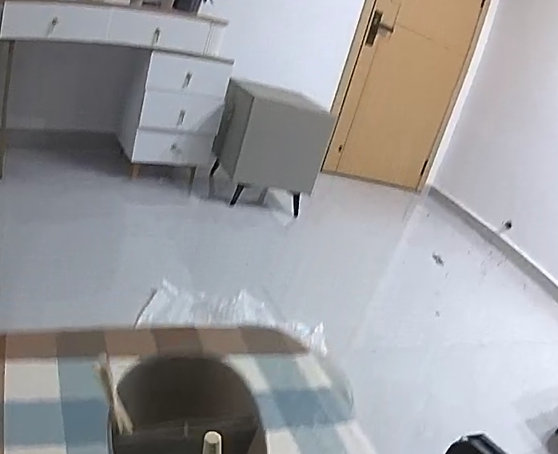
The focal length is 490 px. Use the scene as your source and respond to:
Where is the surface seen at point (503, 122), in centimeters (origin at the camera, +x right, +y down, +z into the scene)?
(143.1, -74.4, 290.9)

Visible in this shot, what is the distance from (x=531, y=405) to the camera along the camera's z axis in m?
1.426

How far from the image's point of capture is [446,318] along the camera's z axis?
1764 millimetres

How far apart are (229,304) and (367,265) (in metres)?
0.798

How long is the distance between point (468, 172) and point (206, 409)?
3.146 meters

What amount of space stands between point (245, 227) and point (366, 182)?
1.434m

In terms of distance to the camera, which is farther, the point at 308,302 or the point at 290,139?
the point at 290,139

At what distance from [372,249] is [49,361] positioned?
1745mm

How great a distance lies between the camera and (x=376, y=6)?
8.497 feet

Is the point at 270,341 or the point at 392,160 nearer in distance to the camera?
the point at 270,341

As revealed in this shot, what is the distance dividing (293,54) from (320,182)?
0.728 m

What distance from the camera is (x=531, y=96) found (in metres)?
2.722

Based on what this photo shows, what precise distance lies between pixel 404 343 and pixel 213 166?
1.166m

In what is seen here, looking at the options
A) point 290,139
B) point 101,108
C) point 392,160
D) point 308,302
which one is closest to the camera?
point 308,302

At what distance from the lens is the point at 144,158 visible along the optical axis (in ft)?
6.452

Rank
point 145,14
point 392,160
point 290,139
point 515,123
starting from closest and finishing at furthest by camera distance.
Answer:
1. point 145,14
2. point 290,139
3. point 515,123
4. point 392,160

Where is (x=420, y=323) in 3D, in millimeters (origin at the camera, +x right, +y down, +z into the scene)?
(495, 311, 1652)

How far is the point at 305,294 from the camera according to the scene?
5.142 feet

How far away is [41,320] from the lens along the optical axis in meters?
1.073

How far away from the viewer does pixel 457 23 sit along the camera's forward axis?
9.421 feet

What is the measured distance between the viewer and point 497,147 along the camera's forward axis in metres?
2.949

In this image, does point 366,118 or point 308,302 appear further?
point 366,118

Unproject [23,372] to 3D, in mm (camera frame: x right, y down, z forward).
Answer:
(-284, 152, 478)
